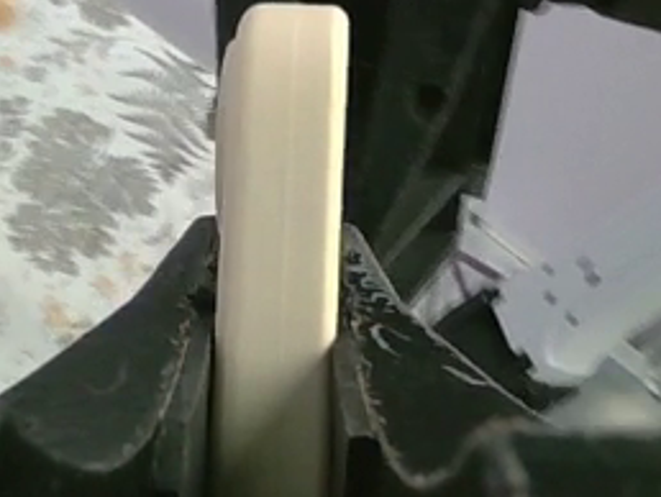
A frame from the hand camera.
Prompt: How far is pixel column 147, row 400 from where the picture was taken?
Response: Approximately 8.3 centimeters.

Prompt: Work out which of pixel column 193, row 434 and pixel column 536, row 206 is closer to the camera.
Response: pixel column 193, row 434

Prompt: I want the depth gap: how far behind pixel column 639, row 6 is pixel column 62, row 149?
Response: Roughly 38.7 centimeters.

Prompt: Need the closer of pixel column 37, row 362 and pixel column 518, row 149 to the camera.
Response: Pixel column 37, row 362 sits closer.

Prompt: I'm wondering how far pixel column 193, row 434 is from pixel column 518, row 149.
Response: roughly 87.3 centimeters

Prompt: How far is pixel column 62, row 149 from pixel column 639, row 6?
Response: roughly 48.2 centimeters

Prompt: How far is pixel column 37, row 362 from pixel column 147, row 400?
Response: I get 53.4 centimeters.

